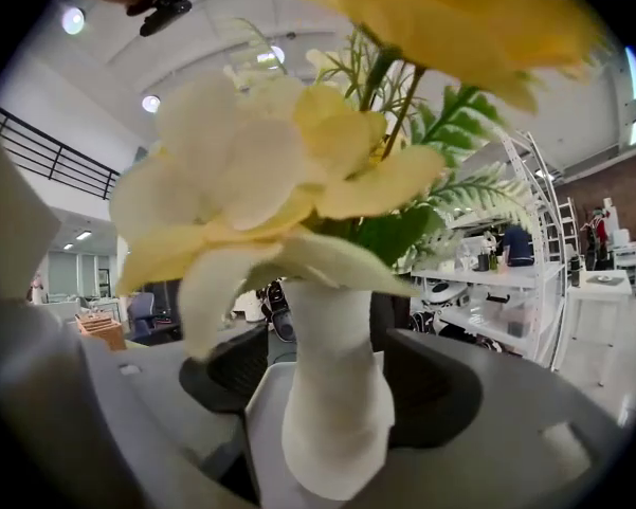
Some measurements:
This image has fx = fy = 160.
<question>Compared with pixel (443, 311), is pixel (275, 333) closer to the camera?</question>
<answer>No</answer>
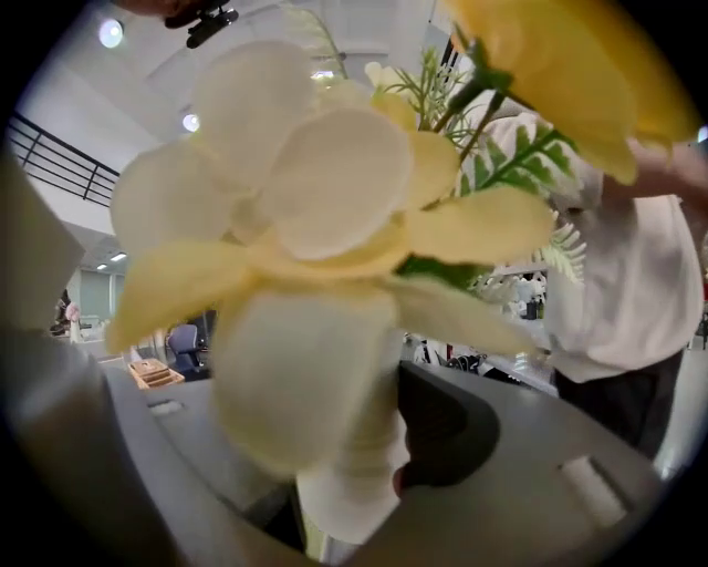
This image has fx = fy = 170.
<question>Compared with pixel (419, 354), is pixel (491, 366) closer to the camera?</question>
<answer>Yes</answer>
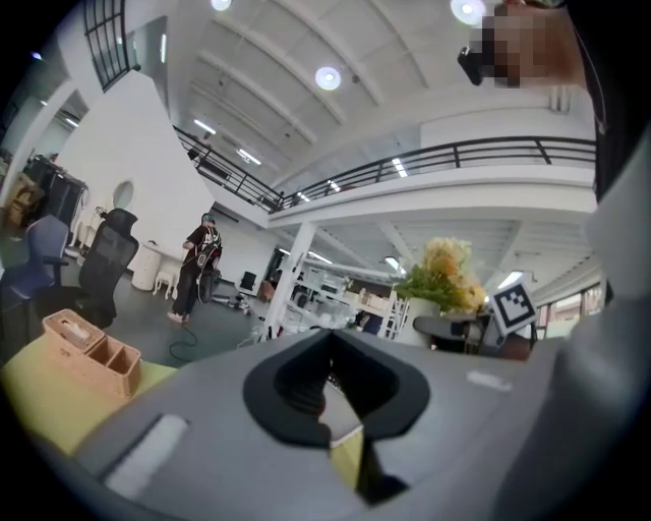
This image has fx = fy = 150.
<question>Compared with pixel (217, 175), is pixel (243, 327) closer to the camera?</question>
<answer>Yes</answer>
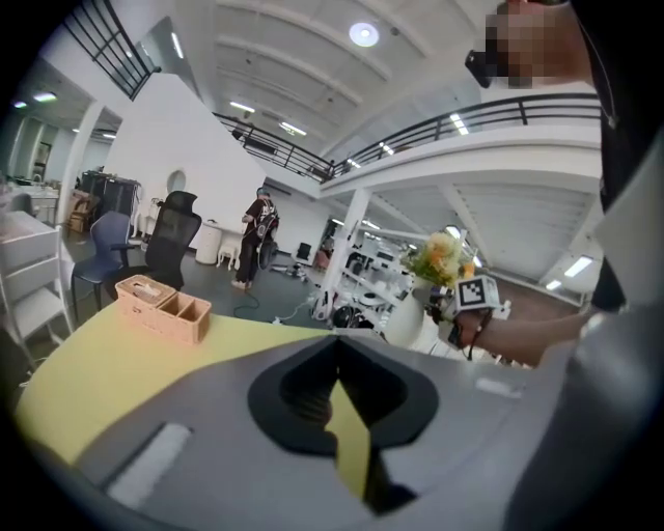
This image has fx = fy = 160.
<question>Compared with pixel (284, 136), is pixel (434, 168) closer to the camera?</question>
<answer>Yes</answer>
